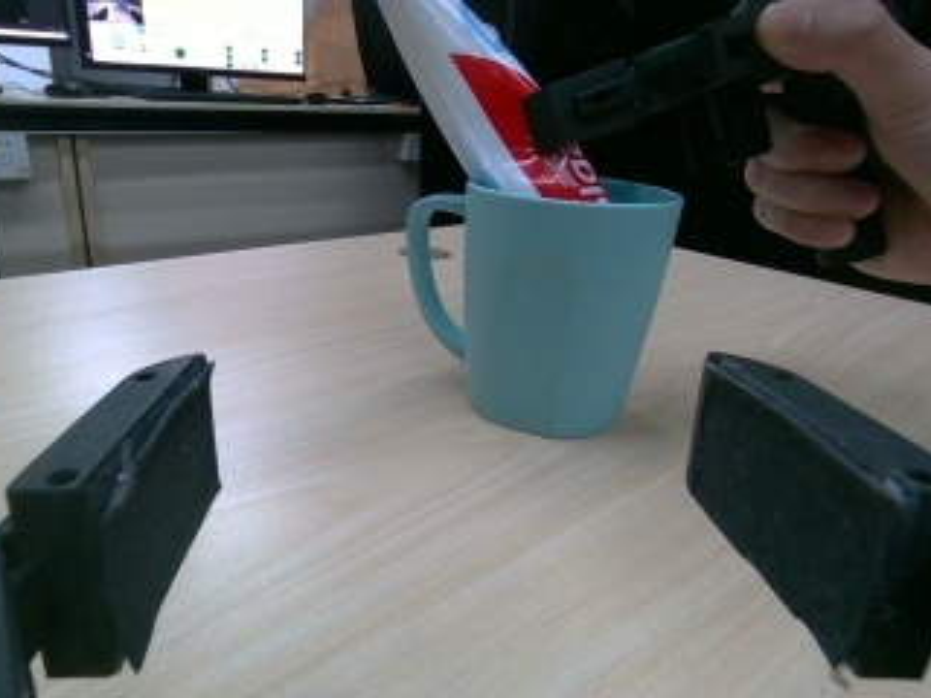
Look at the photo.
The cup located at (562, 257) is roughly 3.9 in across.
